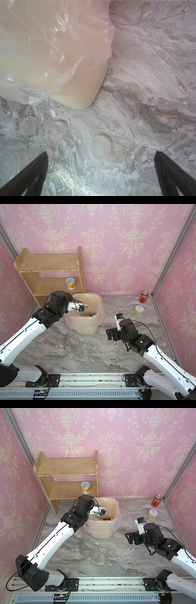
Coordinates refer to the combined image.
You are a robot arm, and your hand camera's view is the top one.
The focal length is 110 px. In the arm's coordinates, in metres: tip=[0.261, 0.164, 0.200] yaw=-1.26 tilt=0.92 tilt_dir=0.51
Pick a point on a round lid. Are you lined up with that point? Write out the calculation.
Round lid: at (100, 148)
Spot straight below the gripper: (120, 154)
Offset right in the image ≈ -0.048 m
Offset up in the image ≈ 0.010 m
Image right, in the arm's axes = (cos(yaw), sin(yaw)) = (cos(-1.26), sin(-1.26)) = (0.306, -0.952)
Image up, in the arm's axes = (-sin(yaw), cos(yaw)) = (0.952, 0.306)
Move = offset right × image right + offset up × image up = -0.048 × (0.306, -0.952) + 0.010 × (0.952, 0.306) = (-0.005, 0.049) m
New position = tip + move = (0.261, 0.164) + (-0.005, 0.049) = (0.256, 0.213) m
Length of the move = √((-0.005)² + 0.049²) = 0.049 m
Lined up (within 0.02 m)? 0.049 ≥ 0.02, so no
